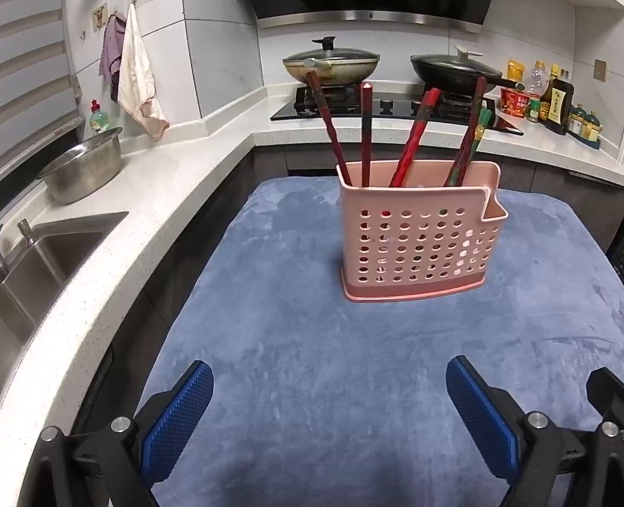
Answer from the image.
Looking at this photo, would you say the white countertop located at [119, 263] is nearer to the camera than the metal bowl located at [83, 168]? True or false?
True

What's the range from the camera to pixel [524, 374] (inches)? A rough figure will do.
9 inches

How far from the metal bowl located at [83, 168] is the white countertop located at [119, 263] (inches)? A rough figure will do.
16 inches

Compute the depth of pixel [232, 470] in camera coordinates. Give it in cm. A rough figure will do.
21 centimeters

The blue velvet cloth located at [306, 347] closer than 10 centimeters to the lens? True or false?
False

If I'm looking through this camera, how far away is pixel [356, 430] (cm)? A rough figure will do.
23 centimeters

